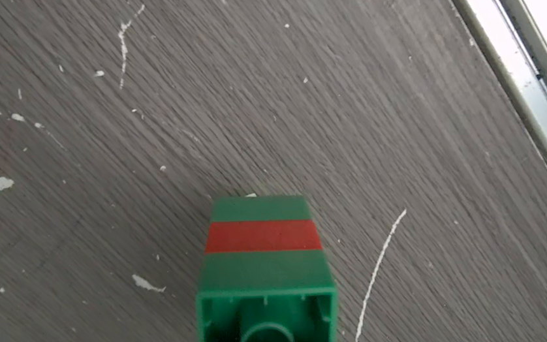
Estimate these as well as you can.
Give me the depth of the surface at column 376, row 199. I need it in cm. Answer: Roughly 20.1 cm from the viewpoint.
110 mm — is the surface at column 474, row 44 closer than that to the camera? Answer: No
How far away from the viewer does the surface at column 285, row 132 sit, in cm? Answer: The depth is 19.0 cm.
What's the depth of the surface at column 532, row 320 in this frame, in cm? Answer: Its depth is about 22.4 cm.
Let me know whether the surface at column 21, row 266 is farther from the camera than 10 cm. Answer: Yes
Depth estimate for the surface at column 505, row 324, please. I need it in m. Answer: The camera is 0.224 m from the surface at column 505, row 324.
